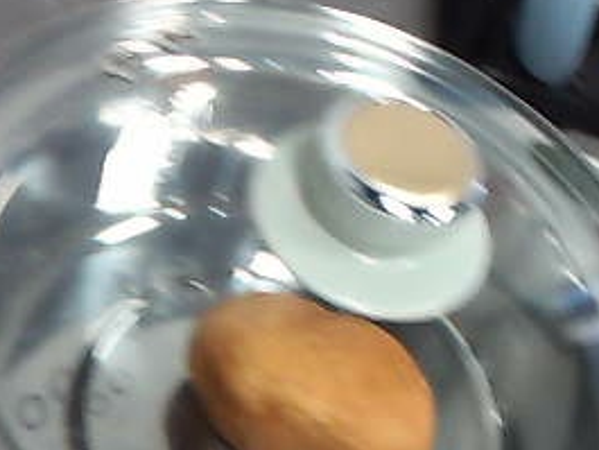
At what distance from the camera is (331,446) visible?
335 mm

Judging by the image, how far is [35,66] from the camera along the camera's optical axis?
1.092ft

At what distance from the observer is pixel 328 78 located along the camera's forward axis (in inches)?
15.59

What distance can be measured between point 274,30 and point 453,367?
0.511 ft

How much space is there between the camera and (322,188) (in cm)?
27.3

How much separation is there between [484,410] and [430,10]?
0.337m

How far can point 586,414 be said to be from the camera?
35.0 cm

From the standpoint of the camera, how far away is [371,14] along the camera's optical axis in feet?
2.140

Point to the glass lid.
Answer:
(116,227)

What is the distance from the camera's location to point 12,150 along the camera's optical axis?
32.7 centimetres

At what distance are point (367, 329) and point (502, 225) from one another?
8.3 cm

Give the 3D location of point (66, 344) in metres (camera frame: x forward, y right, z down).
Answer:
(0.383, -0.084, 0.044)

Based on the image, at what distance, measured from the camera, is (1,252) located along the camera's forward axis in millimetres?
332

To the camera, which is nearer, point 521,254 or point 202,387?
point 202,387

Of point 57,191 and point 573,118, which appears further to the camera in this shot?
point 573,118

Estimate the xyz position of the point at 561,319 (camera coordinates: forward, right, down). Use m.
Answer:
(0.380, 0.099, 0.036)

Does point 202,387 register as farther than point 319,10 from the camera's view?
No

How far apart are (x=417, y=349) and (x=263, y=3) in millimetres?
153

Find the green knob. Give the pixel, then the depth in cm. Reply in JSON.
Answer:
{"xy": [371, 200], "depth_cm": 26.4}
